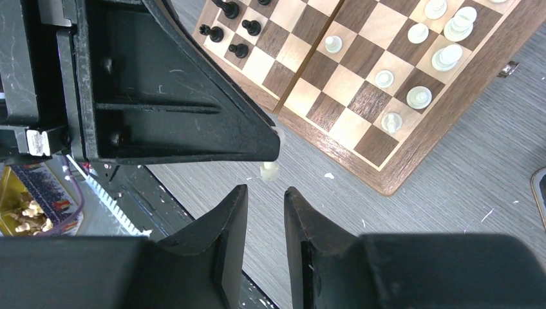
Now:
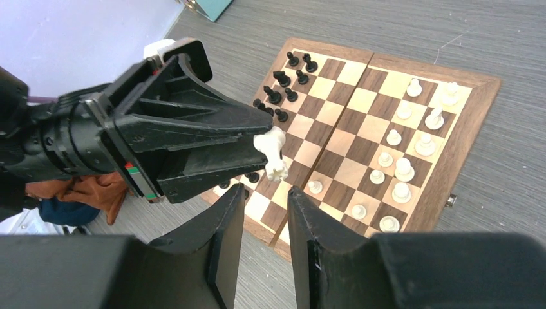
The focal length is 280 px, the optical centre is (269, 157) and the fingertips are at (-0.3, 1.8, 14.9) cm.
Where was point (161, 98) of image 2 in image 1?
out of view
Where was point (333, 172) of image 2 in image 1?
[359, 25]
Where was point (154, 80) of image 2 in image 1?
out of view
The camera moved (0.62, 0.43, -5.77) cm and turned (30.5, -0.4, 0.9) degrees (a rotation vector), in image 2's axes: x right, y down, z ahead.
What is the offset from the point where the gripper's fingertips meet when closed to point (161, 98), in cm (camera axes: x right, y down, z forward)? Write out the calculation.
In image 1: out of view, so can't triangulate
Depth by eye ≈ 18.2 cm
Right of the camera = (x - centre x) · depth / focal length = (161 - 269) · 18.2 / 280 = -7.0 cm
Down from the camera = (y - centre y) · depth / focal length = (98 - 157) · 18.2 / 280 = -3.8 cm
Offset = (right, down, depth) - fingertips = (-7.0, -3.8, 18.2) - (-0.3, 1.8, 14.9) = (-6.7, -5.6, 3.3) cm
If I closed now, would that point be between the fingertips? no
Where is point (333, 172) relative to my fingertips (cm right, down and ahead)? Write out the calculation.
In image 1: (359, 25)
Lens distortion: small
With the camera's turn undone = (359, 25) rotated by (-30.5, 0.4, -0.9) degrees = (352, 181)
Disparity in x = 352 - 333 = 19 px
Pixels from centre = 352 - 269 = 83 px
Depth = (focal length · move right - pixels from centre · move ahead) / disparity = (280 · 0.62 - 83 · (-5.77)) / 19 = (173.6 - (-478.91)) / 19 = 652.51 / 19 = 34.3 cm
Right of the camera = (x - centre x) · depth / focal length = (333 - 269) · 34.3 / 280 = 7.8 cm
Down from the camera = (y - centre y) · depth / focal length = (172 - 157) · 34.3 / 280 = 1.8 cm
Offset = (right, down, depth) - fingertips = (7.8, 1.8, 34.3) - (-0.3, 1.8, 14.9) = (8.1, 0.0, 19.4) cm
If I closed now, would that point be between the fingertips? no
